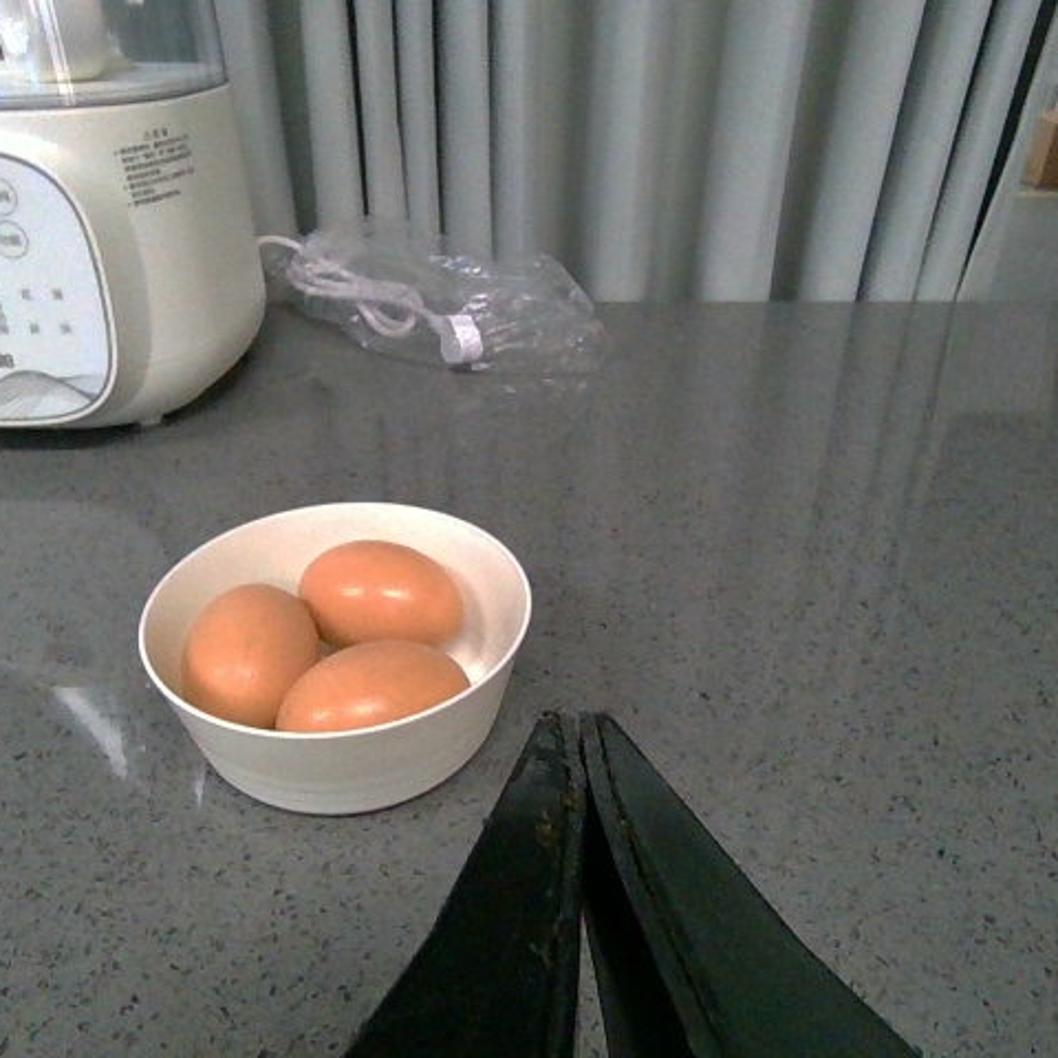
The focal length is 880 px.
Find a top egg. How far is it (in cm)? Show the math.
Location: (371, 589)
Endpoints: (300, 595), (459, 591)
Span in the image = sqrt((459 - 300)^2 + (595 - 591)^2) = 159 px
Real span: about 5.2 cm
Distance = focal length * real span / span in the image = 880 * 5.2 / 159 = 28.8 cm
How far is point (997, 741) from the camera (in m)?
0.277
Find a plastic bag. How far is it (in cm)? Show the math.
Location: (408, 298)
Endpoints: (418, 358), (442, 253)
Span in the image = sqrt((442 - 418)^2 + (358 - 253)^2) = 108 px
Real span: about 7.1 cm
Distance = focal length * real span / span in the image = 880 * 7.1 / 108 = 57.9 cm
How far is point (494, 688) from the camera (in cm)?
24.6
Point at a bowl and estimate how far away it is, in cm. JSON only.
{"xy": [364, 770], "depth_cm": 23.2}
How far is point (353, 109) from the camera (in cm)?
61.4
